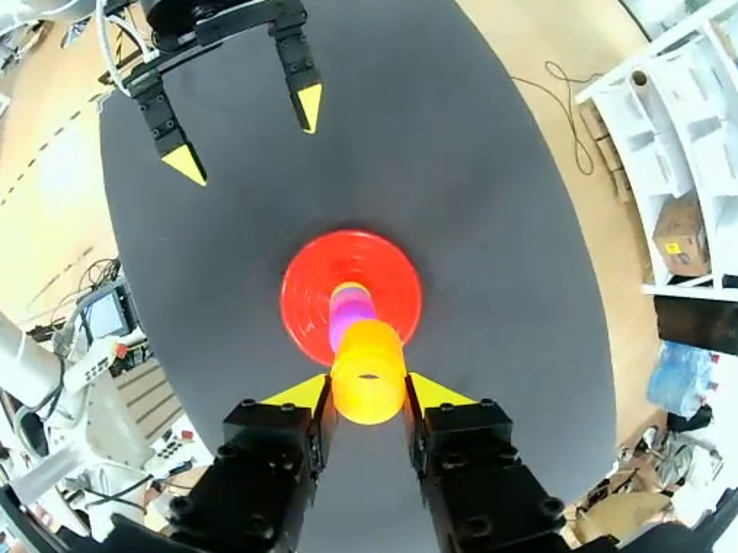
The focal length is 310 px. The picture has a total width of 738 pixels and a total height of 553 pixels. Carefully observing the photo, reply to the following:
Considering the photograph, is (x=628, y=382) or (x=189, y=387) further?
(x=628, y=382)

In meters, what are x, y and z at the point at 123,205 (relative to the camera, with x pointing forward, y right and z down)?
(0.350, -0.377, -0.103)

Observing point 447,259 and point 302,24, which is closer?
point 302,24

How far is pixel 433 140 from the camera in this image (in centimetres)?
38.1

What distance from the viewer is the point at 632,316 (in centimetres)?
118.1

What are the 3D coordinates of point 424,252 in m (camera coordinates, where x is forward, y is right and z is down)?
(0.389, 0.070, -0.031)

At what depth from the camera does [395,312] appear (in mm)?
364

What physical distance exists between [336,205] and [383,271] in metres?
0.101

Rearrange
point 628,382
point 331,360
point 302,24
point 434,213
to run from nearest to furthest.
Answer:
point 302,24 → point 331,360 → point 434,213 → point 628,382

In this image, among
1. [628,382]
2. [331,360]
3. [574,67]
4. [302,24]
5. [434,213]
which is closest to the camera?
[302,24]

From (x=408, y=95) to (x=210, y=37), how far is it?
304 mm

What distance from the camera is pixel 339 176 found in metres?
0.376

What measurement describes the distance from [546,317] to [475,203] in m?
0.205

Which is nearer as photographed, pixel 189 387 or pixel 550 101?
pixel 189 387

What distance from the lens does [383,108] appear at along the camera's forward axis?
37.4cm

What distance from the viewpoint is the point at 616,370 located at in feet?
3.928

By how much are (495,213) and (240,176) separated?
0.347m

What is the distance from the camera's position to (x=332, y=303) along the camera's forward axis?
1.078 feet

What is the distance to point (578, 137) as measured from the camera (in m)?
1.119

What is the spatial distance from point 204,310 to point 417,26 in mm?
532

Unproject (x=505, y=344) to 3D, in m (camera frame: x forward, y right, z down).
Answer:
(0.403, 0.195, 0.098)

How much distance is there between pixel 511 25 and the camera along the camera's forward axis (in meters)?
1.076

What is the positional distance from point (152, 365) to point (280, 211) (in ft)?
1.765
